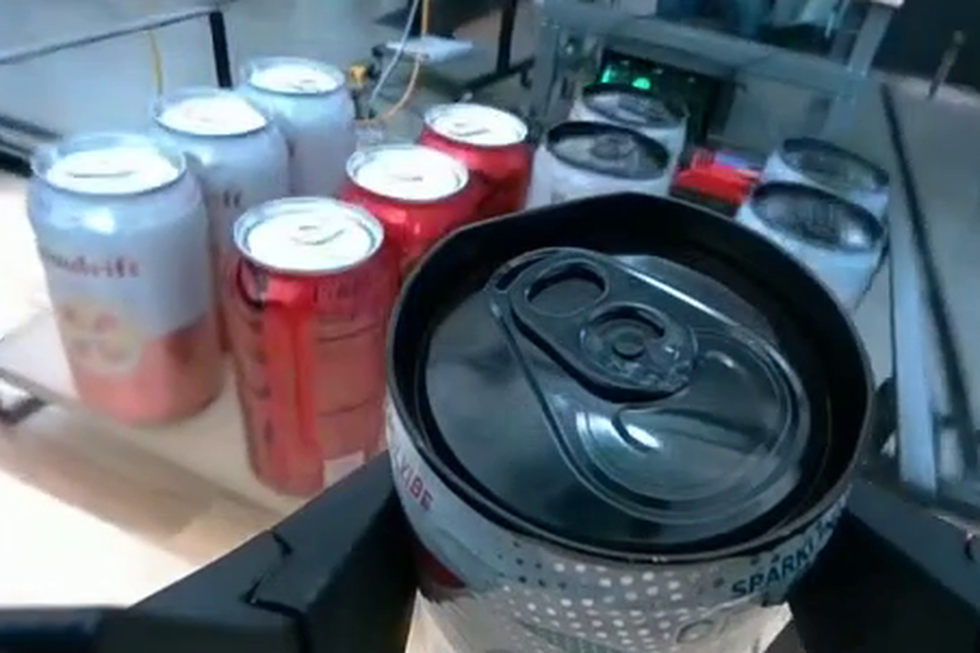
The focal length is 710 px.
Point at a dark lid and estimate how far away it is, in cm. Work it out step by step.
Location: (595, 146)
Endpoints: (546, 136), (665, 160)
Apparent size = sqrt((665 - 546)^2 + (160 - 136)^2) = 121 px
Actual size: about 5.1 cm
Depth = focal length * actual size / apparent size = 710 * 5.1 / 121 = 29.9 cm
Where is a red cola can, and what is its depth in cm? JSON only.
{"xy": [315, 267], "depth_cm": 25.0}
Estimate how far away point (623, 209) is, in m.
0.095
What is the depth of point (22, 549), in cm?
32.8
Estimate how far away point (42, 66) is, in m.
2.758
